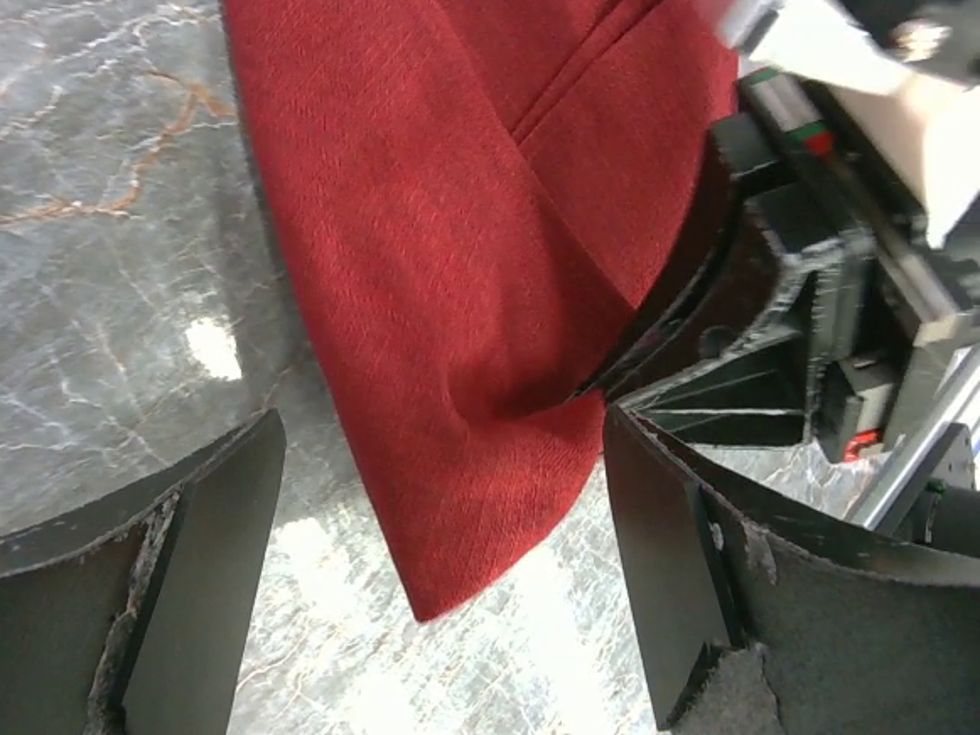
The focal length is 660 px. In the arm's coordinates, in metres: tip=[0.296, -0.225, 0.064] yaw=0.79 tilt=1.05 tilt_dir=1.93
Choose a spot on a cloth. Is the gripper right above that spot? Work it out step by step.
Cloth: at (479, 115)
Going straight down, the gripper lands at: (362, 416)
Gap right in the picture ≈ 0.044 m
Gap up in the picture ≈ 0.095 m
Picture right, in the arm's axes = (cos(yaw), sin(yaw)) = (cos(0.79), sin(0.79)) = (0.704, 0.710)
Picture up, in the arm's axes = (-sin(yaw), cos(yaw)) = (-0.710, 0.704)
Move = gap right * picture right + gap up * picture up = 0.044 * (0.704, 0.710) + 0.095 * (-0.710, 0.704) = (-0.036, 0.098) m
New position = tip + move = (0.296, -0.225) + (-0.036, 0.098) = (0.260, -0.127) m
Distance to move = sqrt((-0.036)^2 + 0.098^2) = 0.104 m
Lined up (within 0.02 m)? 0.104 >= 0.02, so no
